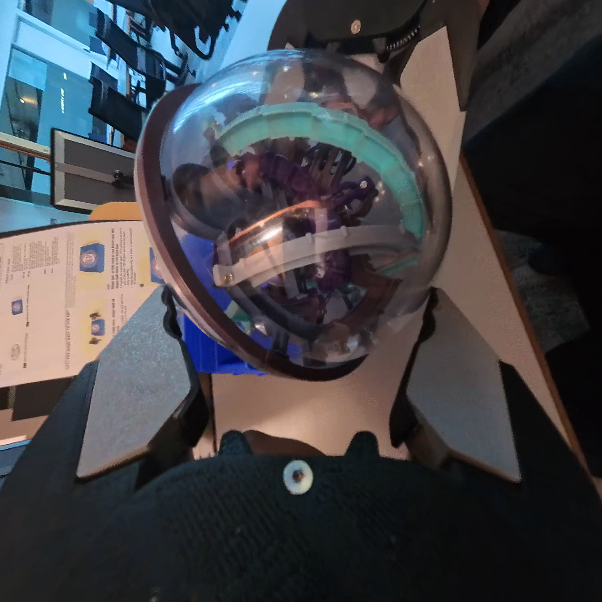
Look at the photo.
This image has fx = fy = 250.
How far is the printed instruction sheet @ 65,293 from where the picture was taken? The printed instruction sheet @ 65,293 sits about 45.8cm away.
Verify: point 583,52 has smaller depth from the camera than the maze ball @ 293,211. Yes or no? no
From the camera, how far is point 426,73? It's roughly 13.6cm from the lens.
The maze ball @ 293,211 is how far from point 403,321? My estimate is 7.1cm.
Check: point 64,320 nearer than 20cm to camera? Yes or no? no
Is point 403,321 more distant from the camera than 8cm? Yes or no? yes
